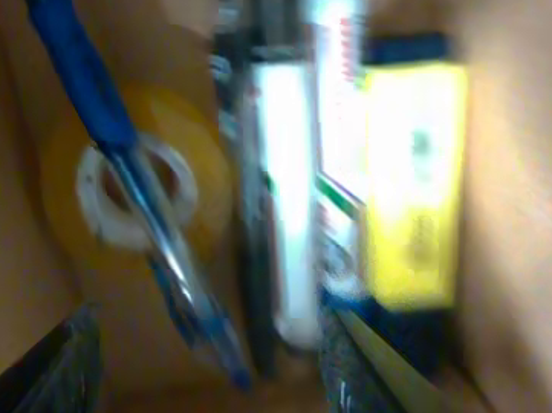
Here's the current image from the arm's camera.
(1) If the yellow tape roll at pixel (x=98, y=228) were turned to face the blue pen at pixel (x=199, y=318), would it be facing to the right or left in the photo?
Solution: right
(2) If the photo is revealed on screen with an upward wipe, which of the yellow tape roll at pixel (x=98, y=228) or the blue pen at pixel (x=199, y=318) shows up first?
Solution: the blue pen
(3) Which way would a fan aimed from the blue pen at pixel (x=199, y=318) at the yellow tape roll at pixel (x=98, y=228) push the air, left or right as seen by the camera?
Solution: left
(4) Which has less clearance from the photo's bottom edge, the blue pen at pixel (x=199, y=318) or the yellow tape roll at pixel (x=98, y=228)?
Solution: the blue pen
